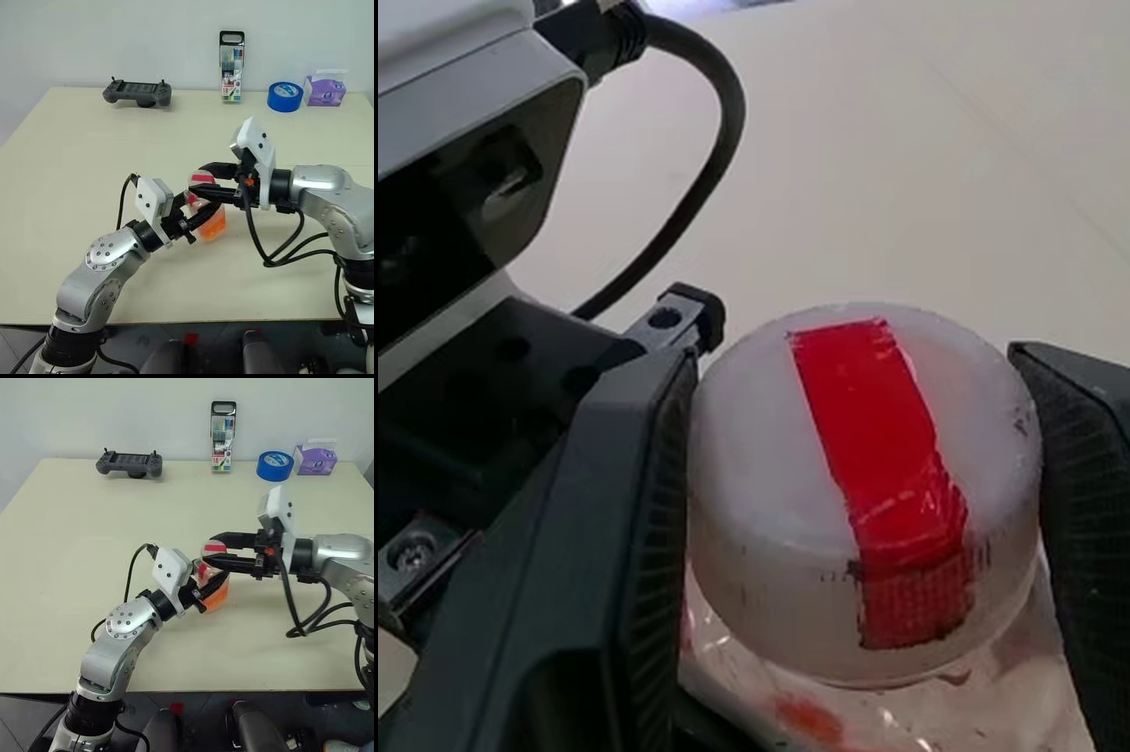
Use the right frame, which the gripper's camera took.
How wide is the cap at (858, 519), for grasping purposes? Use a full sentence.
The physical width of the cap at (858, 519) comes out to 3.3 centimetres.
